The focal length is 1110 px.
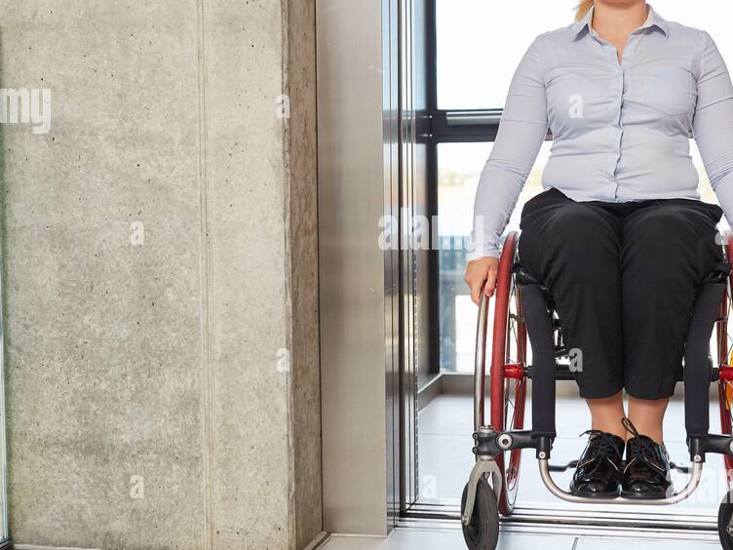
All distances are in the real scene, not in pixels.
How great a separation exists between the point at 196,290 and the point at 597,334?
855 mm

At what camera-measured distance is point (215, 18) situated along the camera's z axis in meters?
2.34

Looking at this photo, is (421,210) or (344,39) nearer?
(344,39)

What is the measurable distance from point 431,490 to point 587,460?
84 cm

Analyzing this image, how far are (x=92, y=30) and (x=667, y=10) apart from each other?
7.57 ft

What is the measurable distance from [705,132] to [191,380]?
121 cm

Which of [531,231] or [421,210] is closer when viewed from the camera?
[531,231]

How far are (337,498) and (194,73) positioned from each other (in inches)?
39.3

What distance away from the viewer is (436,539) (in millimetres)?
2487

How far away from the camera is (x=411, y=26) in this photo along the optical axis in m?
2.61

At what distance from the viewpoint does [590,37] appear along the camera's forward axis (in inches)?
92.3

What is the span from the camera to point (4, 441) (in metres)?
2.50

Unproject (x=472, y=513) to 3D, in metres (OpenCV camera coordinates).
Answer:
(0.22, 0.49, 2.26)

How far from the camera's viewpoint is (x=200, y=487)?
2404 mm

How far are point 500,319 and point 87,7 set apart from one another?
3.65 ft

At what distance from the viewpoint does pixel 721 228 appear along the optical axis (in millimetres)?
2273

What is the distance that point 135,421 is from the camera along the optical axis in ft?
7.95

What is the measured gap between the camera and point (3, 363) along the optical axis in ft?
8.16

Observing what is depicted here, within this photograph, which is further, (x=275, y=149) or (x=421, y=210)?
(x=421, y=210)

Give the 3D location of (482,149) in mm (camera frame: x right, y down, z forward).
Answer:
(435, -467, 4105)

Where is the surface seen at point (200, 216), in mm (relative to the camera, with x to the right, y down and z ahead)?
(-351, -125, 2367)
